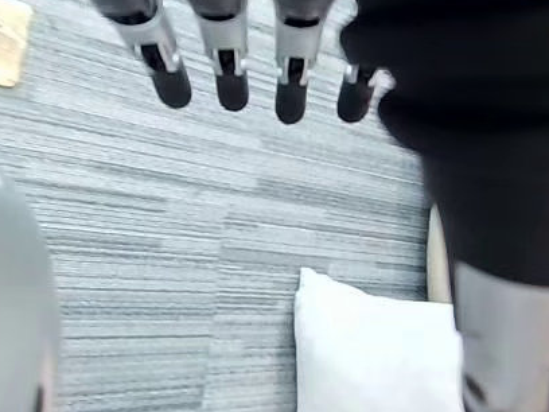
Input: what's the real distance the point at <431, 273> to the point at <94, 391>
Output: 57.1 centimetres
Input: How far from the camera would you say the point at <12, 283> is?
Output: 13.6 centimetres
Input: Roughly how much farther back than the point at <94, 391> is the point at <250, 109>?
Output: 11.2 centimetres
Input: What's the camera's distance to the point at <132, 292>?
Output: 54.9 centimetres
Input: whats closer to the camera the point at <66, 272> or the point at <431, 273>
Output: the point at <66, 272>
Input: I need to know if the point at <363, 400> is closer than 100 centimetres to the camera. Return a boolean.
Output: true
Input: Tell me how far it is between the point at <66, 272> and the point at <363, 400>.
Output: 41.7 centimetres
